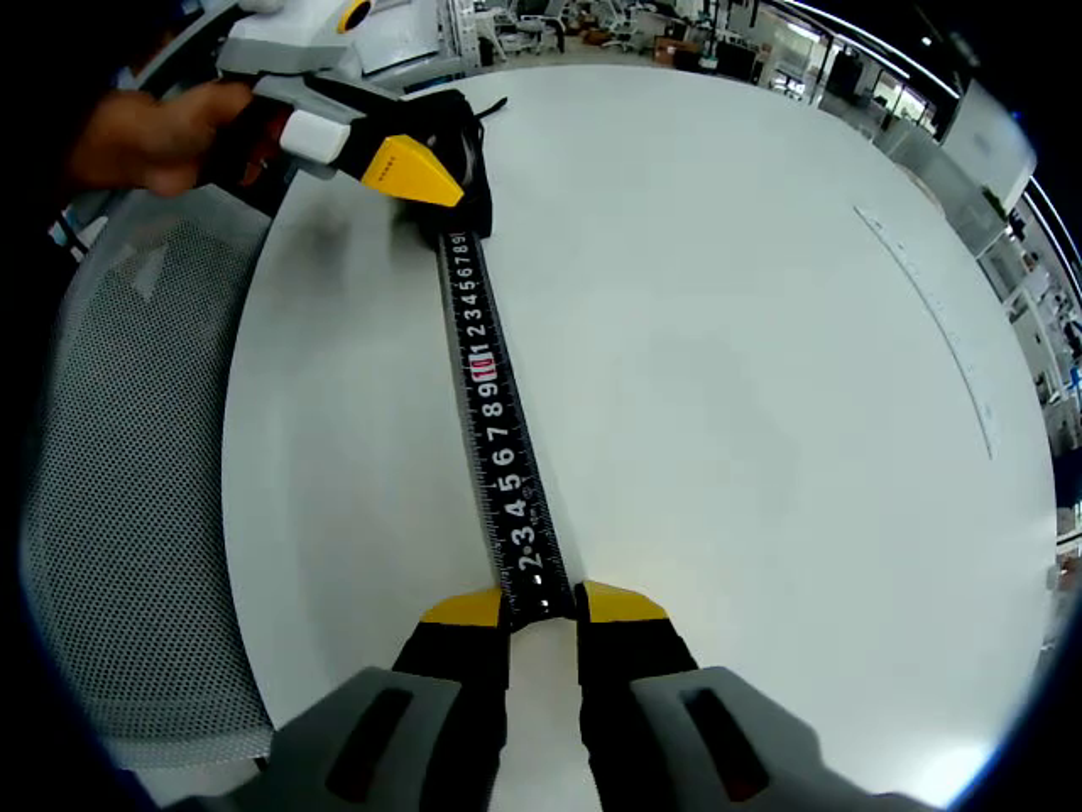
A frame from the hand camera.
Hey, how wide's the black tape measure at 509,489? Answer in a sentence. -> The width of the black tape measure at 509,489 is 2.4 cm.
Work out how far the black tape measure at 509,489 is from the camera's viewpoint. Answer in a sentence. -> Measured from the camera, the black tape measure at 509,489 is 12.5 cm away.
